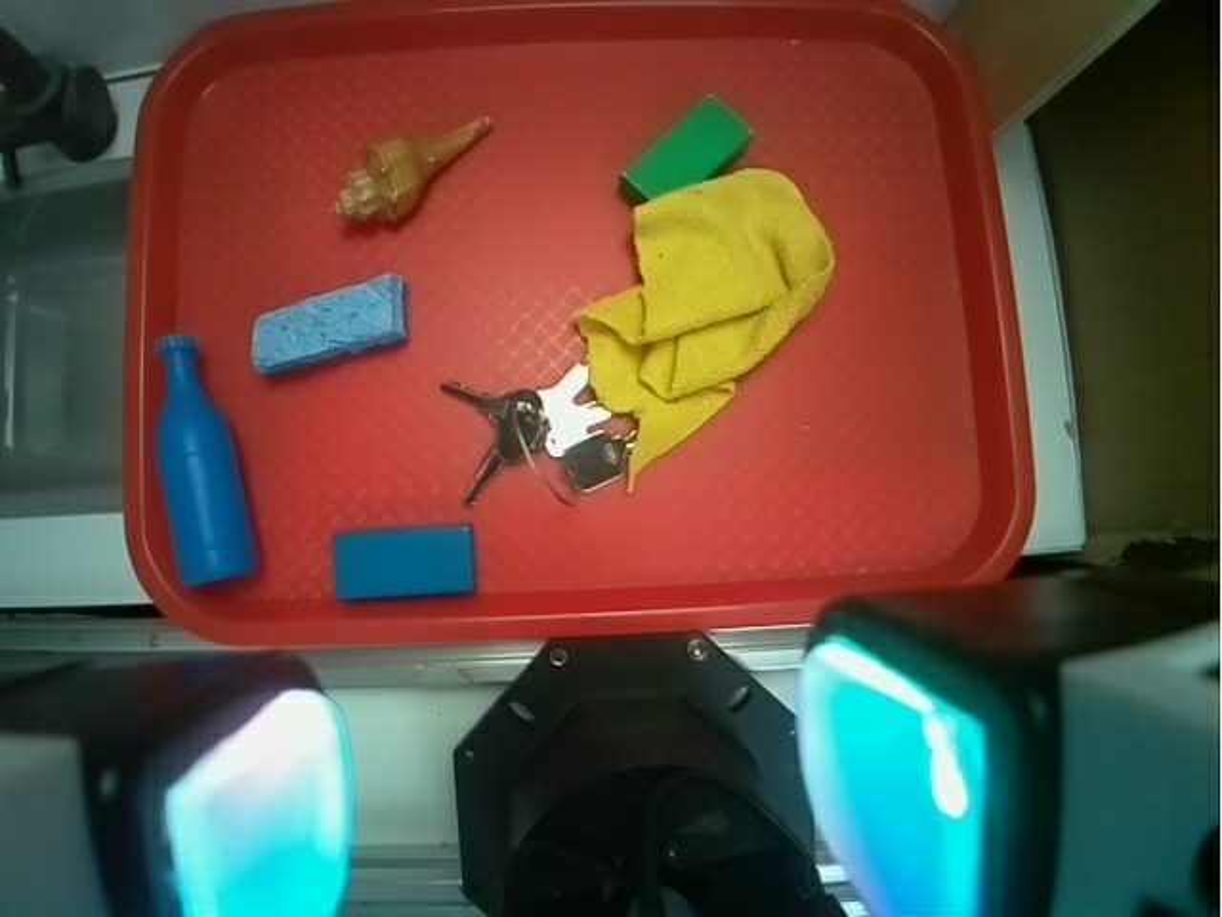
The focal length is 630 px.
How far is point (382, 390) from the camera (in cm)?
28.2
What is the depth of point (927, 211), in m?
0.292
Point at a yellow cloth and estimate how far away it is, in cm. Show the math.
Pixel: (736, 258)
Edges: (598, 399), (791, 184)
Size in pixels = √((791 - 598)² + (399 - 184)²) = 289 px
True size ≈ 12.7 cm
Distance = focal length × true size / size in pixels = 630 × 12.7 / 289 = 27.7 cm
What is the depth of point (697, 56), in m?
0.295
